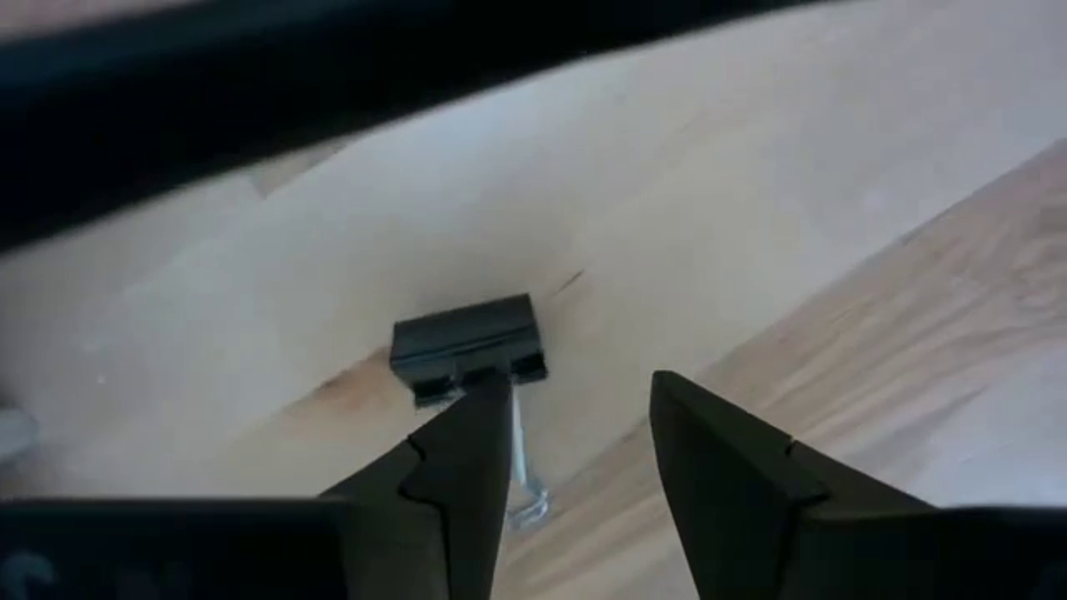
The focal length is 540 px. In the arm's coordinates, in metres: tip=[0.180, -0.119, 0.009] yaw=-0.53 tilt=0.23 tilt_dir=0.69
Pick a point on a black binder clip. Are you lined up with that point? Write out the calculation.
Black binder clip: pixel (470, 347)
Where the gripper would land: (571, 371)
Error right in the picture ≈ -0.024 m
Error up in the picture ≈ 0.009 m
Picture right, in the arm's axes = (cos(yaw), sin(yaw)) = (cos(-0.53), sin(-0.53)) = (0.863, -0.506)
Picture up, in the arm's axes = (-sin(yaw), cos(yaw)) = (0.506, 0.863)
Move = error right × picture right + error up × picture up = -0.024 × (0.863, -0.506) + 0.009 × (0.506, 0.863) = (-0.016, 0.020) m
Target = tip + move = (0.180, -0.119) + (-0.016, 0.020) = (0.164, -0.099) m
Distance to move = √((-0.016)² + 0.020²) = 0.026 m
Lined up (within 0.02 m)? 0.026 ≥ 0.02, so no
